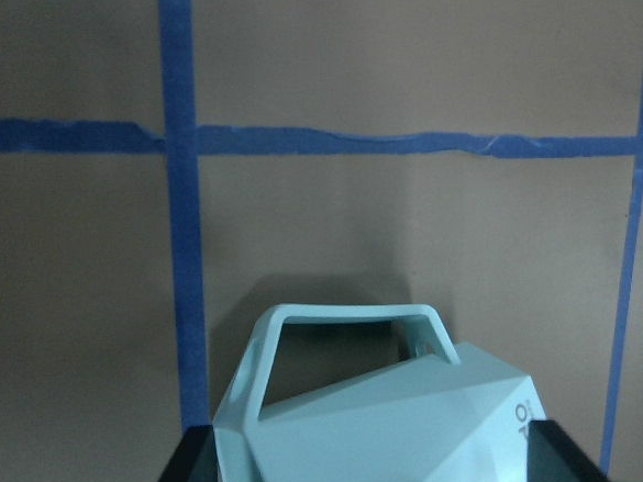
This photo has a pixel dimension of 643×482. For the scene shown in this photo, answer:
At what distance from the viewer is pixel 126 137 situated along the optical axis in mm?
162

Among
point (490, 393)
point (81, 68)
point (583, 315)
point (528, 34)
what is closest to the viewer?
point (81, 68)

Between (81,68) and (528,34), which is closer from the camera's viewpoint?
(81,68)

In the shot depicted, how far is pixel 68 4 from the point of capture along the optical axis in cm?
15.0

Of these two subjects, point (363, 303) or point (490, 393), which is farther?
point (363, 303)

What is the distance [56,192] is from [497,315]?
0.195 meters

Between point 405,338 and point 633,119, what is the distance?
17.2cm

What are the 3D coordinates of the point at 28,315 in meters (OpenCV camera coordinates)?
(-0.090, 0.023, 0.158)

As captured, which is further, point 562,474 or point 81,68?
point 81,68

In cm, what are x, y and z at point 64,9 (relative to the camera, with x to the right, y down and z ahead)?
(-7.4, -6.7, 14.9)

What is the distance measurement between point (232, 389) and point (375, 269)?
0.245ft

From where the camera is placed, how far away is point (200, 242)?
0.177 metres

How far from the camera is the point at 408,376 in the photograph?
181 millimetres

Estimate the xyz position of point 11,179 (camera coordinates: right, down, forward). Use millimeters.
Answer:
(-90, -18, 150)

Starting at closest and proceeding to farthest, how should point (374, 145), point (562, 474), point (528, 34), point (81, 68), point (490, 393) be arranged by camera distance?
point (562, 474), point (81, 68), point (490, 393), point (374, 145), point (528, 34)

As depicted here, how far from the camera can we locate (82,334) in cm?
16.5

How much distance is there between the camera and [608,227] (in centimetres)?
27.2

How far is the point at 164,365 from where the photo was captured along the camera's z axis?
0.178 meters

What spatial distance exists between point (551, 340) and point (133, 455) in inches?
8.17

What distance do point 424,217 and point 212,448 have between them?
4.97 inches

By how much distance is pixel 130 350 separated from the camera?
17.3cm

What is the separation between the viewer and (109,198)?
163 mm

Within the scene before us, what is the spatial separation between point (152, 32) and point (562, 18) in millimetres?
182
